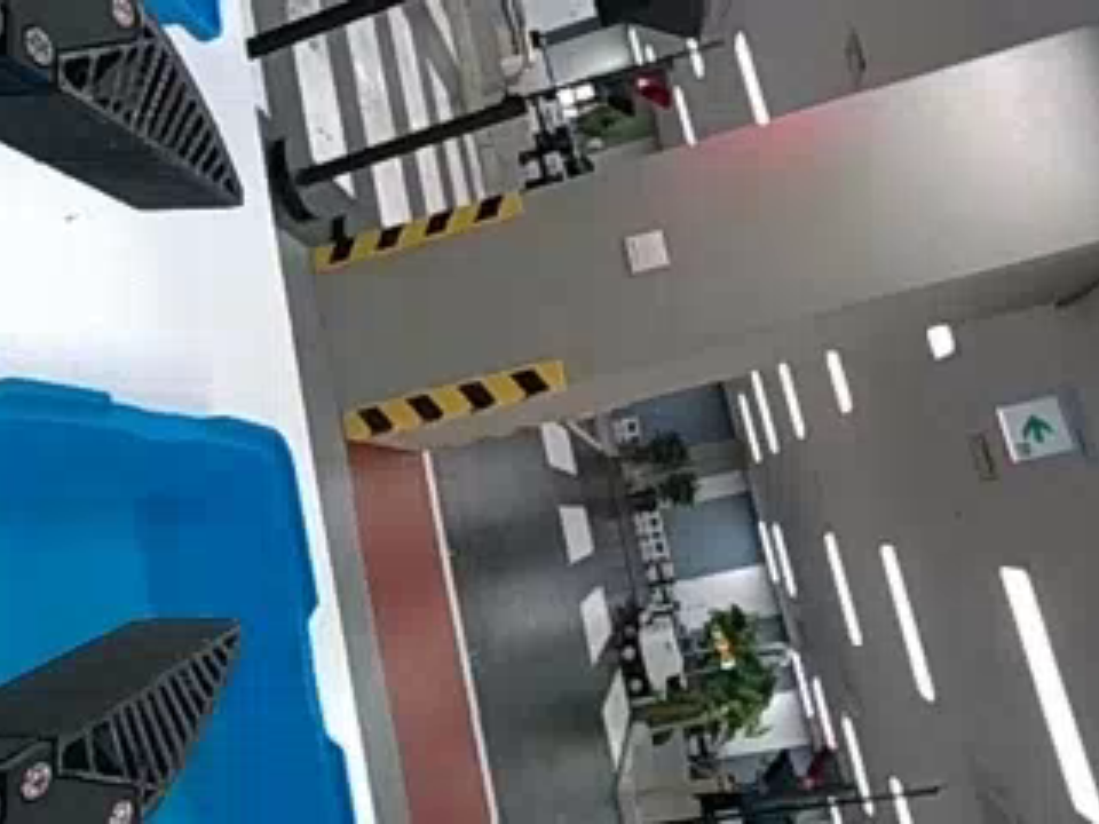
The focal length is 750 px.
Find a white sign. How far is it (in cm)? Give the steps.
Position in the image: (1038, 427)
Edge pixels: (1005, 436), (1069, 422)
Span in pixels = √((1069 − 1005)² + (436 − 422)²) = 66 px
Physical span ≈ 24.9 cm
Distance = focal length × physical span ÷ span in pixels = 750 × 24.9 ÷ 66 = 283.0 cm
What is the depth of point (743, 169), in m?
2.445
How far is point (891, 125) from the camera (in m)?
2.357
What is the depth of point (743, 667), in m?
9.233
